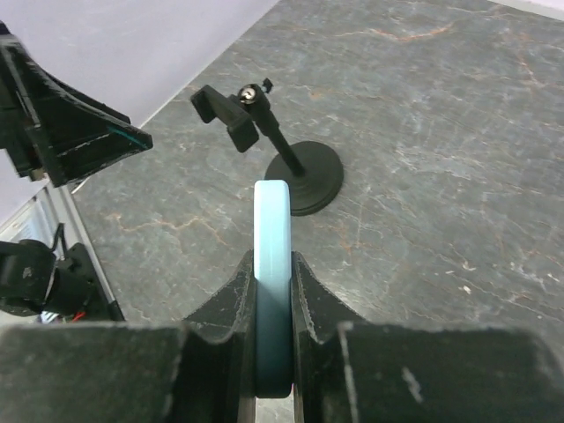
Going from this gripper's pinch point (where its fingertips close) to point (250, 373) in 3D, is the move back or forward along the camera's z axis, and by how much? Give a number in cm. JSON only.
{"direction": "back", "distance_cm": 6.6}

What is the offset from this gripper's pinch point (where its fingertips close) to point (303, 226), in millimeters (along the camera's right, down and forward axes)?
(32, -1, 302)

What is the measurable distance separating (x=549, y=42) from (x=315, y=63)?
0.316m

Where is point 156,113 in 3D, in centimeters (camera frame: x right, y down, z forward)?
(-25.3, -20.1, 69.9)

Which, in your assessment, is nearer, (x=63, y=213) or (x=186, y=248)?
(x=186, y=248)

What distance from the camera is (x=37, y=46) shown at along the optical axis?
22.40 inches

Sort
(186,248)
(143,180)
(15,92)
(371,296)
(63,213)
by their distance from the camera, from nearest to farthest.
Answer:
(15,92) → (371,296) → (186,248) → (143,180) → (63,213)

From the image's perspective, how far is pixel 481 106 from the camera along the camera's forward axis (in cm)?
43.0

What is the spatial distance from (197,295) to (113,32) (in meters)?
0.503

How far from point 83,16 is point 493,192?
2.240 ft

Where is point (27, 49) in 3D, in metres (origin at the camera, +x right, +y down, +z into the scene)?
(-0.418, -0.269, 0.565)

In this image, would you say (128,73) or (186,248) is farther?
(128,73)

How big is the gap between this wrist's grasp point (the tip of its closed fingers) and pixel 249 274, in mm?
36

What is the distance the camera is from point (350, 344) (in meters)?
0.039

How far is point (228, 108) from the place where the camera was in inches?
12.32

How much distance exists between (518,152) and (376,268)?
0.209 m

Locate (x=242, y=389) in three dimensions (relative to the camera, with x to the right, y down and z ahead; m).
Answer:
(-0.007, 0.034, 0.066)

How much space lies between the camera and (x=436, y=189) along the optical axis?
0.406m

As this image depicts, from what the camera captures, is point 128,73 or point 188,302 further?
point 128,73

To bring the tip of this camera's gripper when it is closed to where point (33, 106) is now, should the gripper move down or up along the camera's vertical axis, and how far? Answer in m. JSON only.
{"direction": "up", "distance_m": 0.091}

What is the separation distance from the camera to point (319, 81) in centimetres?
55.1

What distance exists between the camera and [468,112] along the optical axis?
43.3 centimetres

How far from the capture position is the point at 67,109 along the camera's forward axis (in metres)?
0.243

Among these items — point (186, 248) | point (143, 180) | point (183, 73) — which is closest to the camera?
point (186, 248)

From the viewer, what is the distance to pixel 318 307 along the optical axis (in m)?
0.087

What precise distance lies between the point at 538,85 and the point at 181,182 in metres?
0.514

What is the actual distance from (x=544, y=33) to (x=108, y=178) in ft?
2.350
